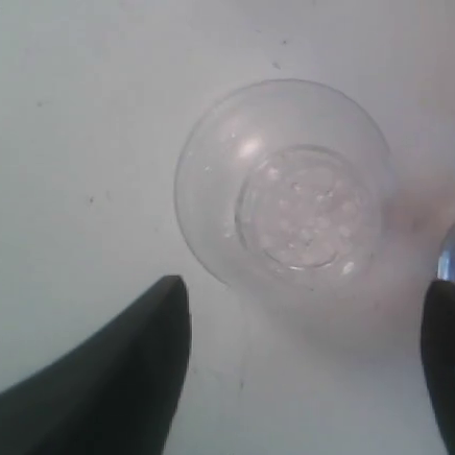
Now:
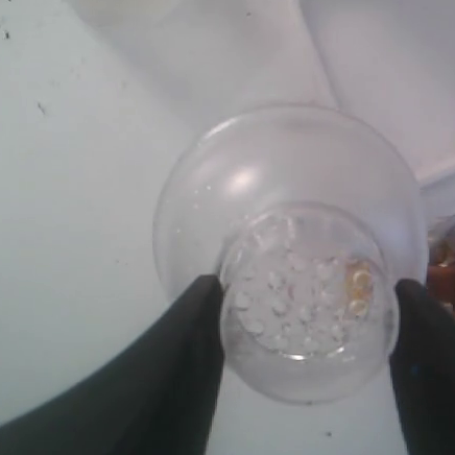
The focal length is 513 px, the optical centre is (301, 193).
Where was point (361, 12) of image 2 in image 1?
out of view
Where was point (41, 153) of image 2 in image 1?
out of view
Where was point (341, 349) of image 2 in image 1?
moved
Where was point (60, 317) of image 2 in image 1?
[1, 279]
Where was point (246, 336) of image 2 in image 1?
moved
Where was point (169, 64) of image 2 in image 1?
out of view
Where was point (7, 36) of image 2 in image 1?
out of view
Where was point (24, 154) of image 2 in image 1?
out of view
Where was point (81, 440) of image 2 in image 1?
on the gripper
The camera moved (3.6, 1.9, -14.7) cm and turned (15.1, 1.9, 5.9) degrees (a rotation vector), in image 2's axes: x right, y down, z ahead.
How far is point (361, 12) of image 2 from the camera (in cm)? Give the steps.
Match in image 1: out of view, so can't triangulate
Depth ~ 39.1 cm
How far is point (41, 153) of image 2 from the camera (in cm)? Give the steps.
Match in image 1: out of view, so can't triangulate
Depth ~ 33.9 cm
